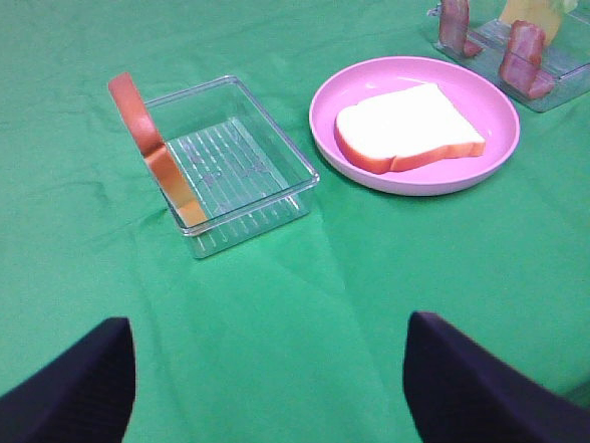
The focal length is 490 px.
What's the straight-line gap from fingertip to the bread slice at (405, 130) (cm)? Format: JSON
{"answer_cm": 42.8}
